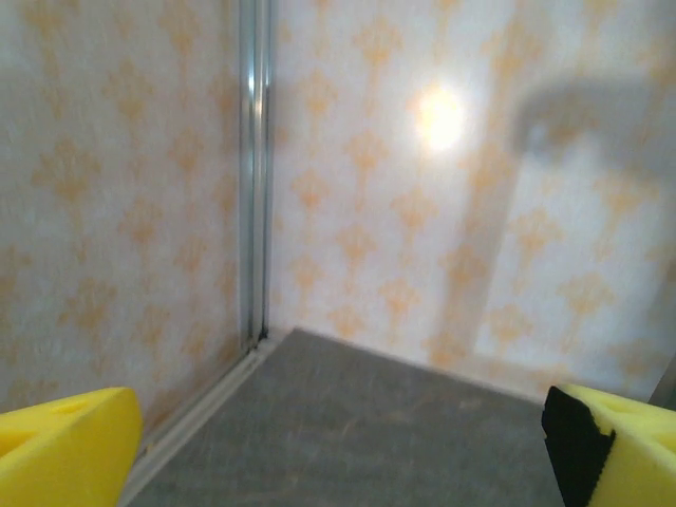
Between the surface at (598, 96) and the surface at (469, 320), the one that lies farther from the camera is the surface at (469, 320).
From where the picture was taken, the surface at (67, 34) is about 30.9 cm away.
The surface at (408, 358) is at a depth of 59.4 cm.
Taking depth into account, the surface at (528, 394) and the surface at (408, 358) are 16.2 cm apart.
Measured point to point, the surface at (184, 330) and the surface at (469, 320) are 36.4 cm apart.
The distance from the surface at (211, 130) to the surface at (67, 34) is 18.7 cm.
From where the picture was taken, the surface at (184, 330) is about 51.9 cm away.
